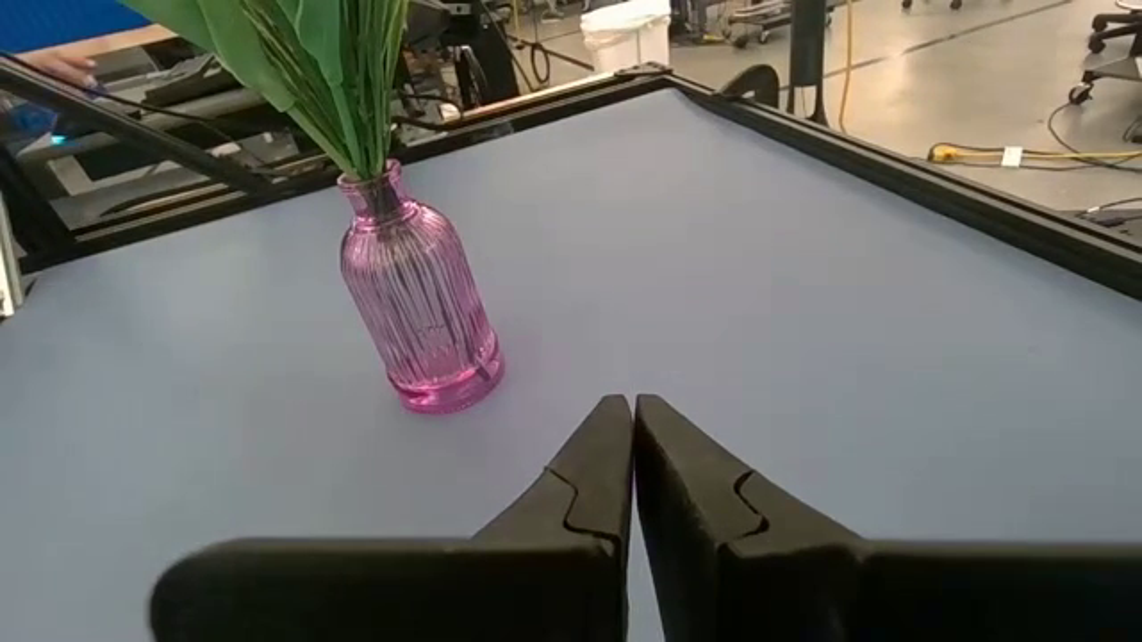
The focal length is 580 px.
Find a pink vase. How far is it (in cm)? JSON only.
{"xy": [420, 311], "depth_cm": 28.5}
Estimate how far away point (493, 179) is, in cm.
58.6
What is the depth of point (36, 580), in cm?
27.0
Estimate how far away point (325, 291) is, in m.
0.457
